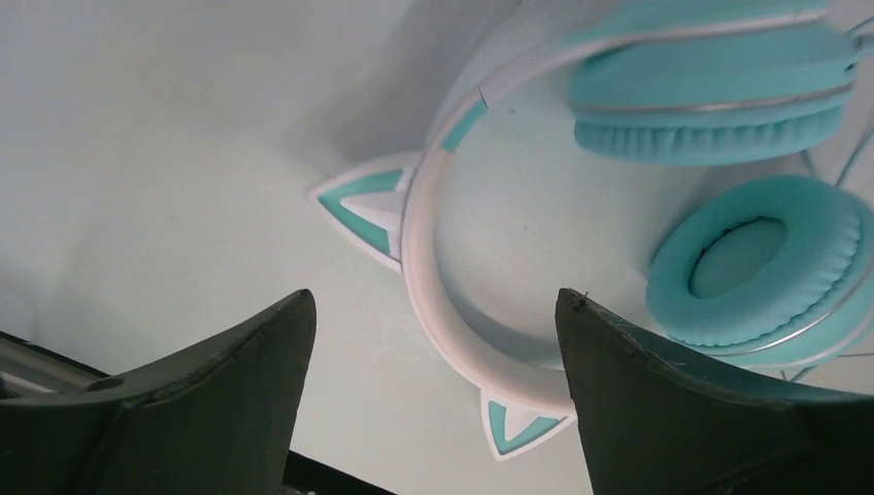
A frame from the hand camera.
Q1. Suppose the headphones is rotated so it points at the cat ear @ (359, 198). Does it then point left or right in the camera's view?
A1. Left.

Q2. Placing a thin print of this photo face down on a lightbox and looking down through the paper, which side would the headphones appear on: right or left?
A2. Left.

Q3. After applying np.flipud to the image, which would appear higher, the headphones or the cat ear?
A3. The cat ear.

